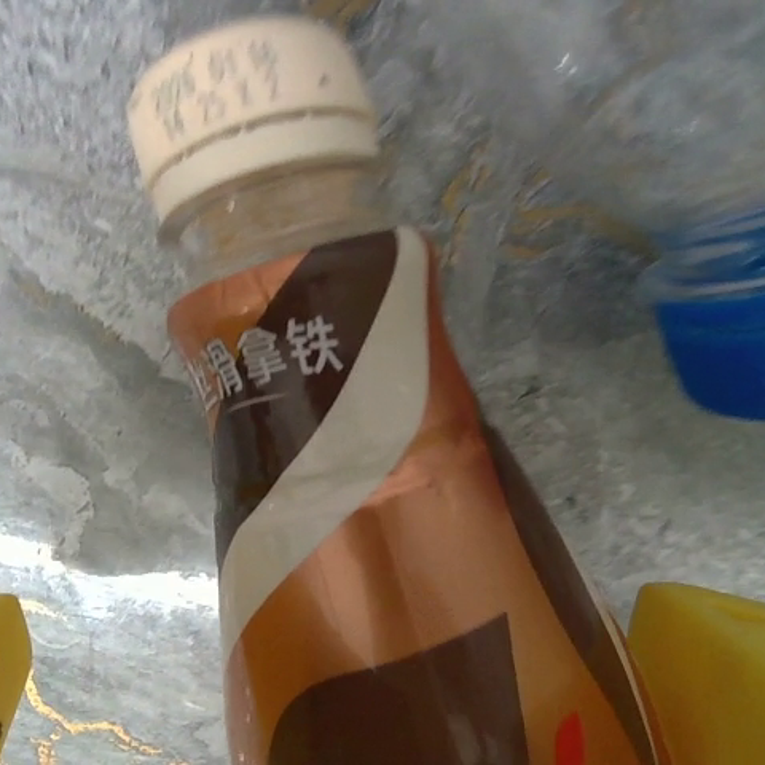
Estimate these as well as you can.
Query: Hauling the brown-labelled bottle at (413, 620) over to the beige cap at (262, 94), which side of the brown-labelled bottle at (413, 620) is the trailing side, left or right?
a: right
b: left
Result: a: right
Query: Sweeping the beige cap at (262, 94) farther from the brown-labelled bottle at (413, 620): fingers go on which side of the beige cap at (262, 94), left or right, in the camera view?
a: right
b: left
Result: a: right
